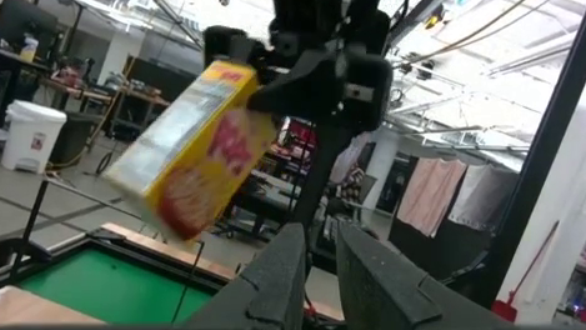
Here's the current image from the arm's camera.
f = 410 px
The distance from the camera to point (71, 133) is 3900 mm.
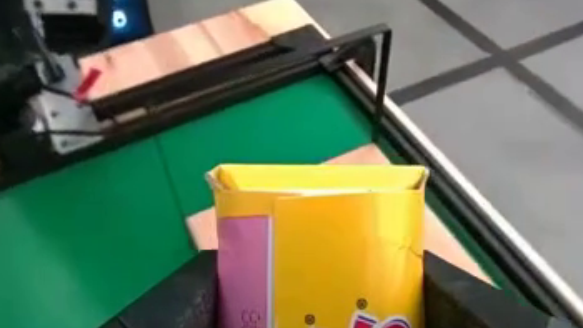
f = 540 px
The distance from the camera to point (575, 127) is 1721 mm.
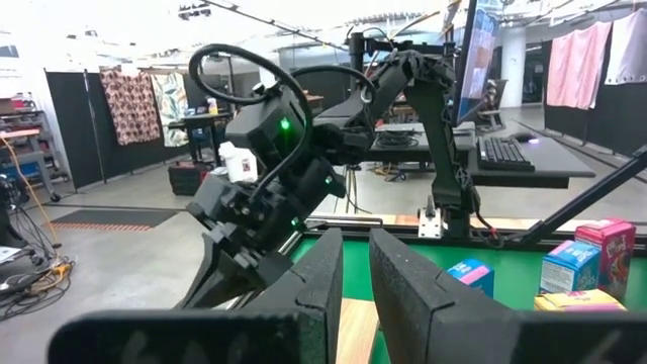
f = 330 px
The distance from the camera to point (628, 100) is 3602 mm.
